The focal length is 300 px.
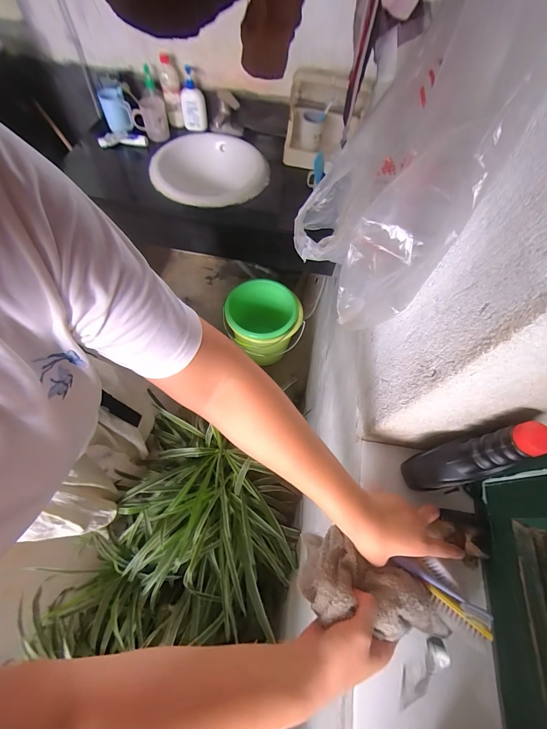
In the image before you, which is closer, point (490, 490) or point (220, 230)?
point (490, 490)

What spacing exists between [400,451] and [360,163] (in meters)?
0.446

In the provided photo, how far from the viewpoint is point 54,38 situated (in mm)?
1045

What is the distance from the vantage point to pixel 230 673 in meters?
0.287

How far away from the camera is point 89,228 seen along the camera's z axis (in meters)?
0.204

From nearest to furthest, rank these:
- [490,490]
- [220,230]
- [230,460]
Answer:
1. [490,490]
2. [230,460]
3. [220,230]

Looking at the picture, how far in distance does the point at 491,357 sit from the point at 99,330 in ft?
0.991

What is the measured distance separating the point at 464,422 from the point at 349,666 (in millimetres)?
283

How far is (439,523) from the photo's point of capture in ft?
1.310

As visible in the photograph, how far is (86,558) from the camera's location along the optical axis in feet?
3.582

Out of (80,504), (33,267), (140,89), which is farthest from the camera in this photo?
(140,89)

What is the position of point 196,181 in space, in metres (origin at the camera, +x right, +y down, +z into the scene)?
(-0.300, -0.710, 1.175)

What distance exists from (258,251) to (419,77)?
81.0cm

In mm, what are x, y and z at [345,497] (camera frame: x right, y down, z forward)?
(80, 149, 339)

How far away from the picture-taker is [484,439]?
328 mm

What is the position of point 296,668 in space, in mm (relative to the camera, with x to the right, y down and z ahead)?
(23, 300, 298)

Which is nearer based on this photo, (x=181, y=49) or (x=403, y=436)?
(x=403, y=436)

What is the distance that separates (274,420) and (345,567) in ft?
0.669

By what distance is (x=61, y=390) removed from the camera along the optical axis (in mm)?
280

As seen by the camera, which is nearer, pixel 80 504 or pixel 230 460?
pixel 80 504

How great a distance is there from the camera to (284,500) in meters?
0.959

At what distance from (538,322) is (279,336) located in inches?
42.73

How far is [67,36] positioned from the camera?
40.80 inches
